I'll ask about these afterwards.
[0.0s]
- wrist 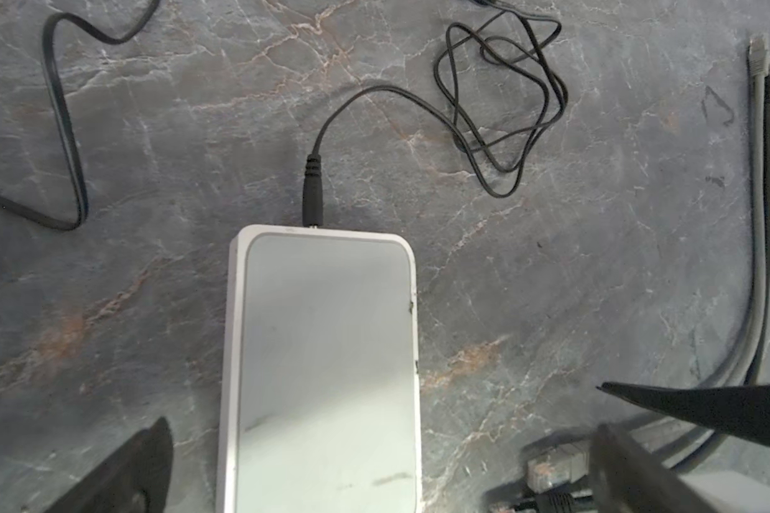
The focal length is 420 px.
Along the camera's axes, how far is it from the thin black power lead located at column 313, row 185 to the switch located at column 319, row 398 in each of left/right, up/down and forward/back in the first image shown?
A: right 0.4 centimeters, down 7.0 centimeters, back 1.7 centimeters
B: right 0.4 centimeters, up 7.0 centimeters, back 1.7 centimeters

A

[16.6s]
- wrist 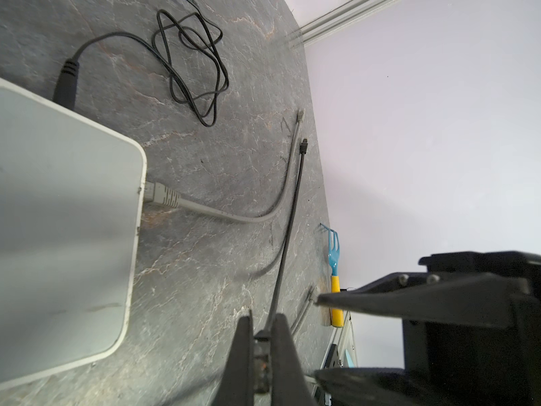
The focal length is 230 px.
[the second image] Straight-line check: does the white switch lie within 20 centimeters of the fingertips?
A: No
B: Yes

B

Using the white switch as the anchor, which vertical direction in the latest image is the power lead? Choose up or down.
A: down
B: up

B

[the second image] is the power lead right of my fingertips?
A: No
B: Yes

A

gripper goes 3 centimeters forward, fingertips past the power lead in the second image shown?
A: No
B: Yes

A

